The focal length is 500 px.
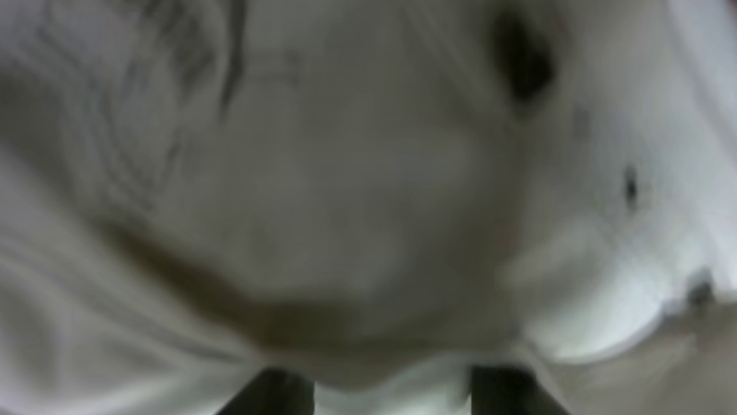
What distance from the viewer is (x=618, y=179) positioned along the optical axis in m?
0.101

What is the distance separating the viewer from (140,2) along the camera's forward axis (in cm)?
9.7

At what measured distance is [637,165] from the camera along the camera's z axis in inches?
3.92

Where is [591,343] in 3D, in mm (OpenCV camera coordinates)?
(52, 32, 115)

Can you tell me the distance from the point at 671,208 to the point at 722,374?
0.051m

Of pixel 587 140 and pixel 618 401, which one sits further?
pixel 618 401

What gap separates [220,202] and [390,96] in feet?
0.146

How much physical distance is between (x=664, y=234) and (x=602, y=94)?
3.4 centimetres

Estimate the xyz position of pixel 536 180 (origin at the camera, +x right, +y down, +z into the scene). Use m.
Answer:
(0.036, -0.006, 0.103)

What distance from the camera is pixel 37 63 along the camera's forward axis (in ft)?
0.334

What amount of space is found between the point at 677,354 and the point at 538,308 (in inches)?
1.52

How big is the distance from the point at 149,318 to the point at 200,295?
0.044 feet

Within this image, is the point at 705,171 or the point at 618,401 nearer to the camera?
the point at 705,171

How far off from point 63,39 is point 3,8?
1.1 centimetres

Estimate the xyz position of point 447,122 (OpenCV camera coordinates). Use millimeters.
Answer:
(16, -18, 101)

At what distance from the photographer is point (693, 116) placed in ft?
0.311

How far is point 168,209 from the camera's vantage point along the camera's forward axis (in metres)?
0.113

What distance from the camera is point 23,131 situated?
0.107 meters

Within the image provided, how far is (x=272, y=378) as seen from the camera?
0.078 m

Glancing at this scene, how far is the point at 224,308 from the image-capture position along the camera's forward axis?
0.393 ft

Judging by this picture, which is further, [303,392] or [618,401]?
[618,401]
